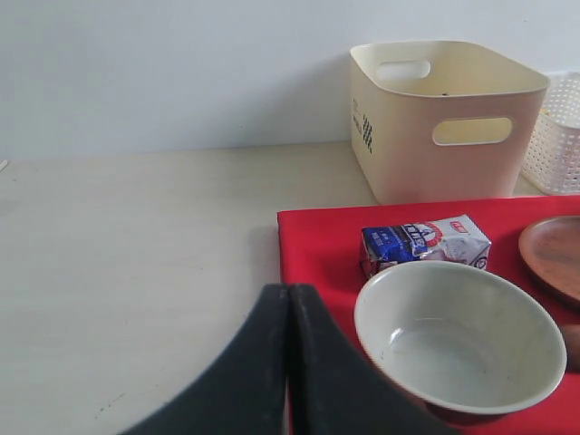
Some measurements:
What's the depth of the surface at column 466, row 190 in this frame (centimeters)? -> 48.0 cm
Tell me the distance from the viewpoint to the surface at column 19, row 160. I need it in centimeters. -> 66.9 cm
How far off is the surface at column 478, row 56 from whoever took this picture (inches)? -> 22.8 in
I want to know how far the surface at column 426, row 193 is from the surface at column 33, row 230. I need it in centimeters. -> 43.5 cm
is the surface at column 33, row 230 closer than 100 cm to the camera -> yes
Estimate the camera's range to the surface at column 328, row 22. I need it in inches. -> 23.4 in
